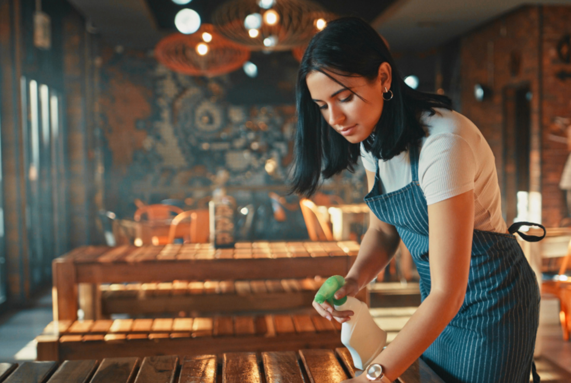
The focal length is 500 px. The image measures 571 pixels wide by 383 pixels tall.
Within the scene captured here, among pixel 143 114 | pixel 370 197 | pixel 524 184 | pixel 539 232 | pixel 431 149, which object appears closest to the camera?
pixel 431 149

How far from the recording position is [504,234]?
114cm

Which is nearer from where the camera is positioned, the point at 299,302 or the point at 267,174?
the point at 299,302

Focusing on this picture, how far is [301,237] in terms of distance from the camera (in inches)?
275

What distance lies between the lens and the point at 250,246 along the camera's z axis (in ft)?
10.3

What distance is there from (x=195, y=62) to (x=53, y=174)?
2329 mm

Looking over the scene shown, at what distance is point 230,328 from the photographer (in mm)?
2514

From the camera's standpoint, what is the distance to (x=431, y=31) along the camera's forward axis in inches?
294

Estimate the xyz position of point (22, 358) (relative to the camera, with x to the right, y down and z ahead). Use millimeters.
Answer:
(-1645, 1044, 3098)

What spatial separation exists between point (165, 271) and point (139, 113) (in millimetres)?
6338

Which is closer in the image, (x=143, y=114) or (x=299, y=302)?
(x=299, y=302)

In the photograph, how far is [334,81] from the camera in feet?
3.42

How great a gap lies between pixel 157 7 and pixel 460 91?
4.82m

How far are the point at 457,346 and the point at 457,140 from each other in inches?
19.7

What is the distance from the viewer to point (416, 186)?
109cm

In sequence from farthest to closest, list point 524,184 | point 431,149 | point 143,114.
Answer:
point 143,114, point 524,184, point 431,149

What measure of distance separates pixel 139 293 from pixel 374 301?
212cm

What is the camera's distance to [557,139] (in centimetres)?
616

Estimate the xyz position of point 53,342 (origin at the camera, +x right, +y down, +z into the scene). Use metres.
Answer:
(-1.08, 0.70, 2.29)

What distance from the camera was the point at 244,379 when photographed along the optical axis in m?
1.21

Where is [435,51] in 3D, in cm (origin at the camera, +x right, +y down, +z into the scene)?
(262, -245, 865)

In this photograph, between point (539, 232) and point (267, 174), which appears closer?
point (539, 232)

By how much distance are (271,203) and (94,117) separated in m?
3.16
